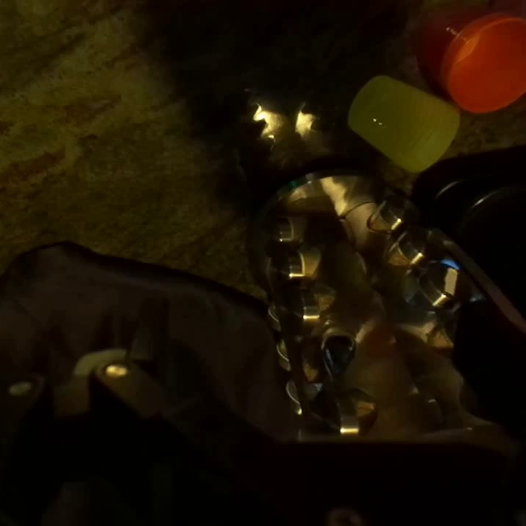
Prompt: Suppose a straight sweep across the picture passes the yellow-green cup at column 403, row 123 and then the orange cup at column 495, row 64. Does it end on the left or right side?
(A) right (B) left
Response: A

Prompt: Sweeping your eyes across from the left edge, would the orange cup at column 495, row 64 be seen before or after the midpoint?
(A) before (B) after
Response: B

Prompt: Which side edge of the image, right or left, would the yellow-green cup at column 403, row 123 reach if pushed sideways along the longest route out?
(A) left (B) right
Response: A

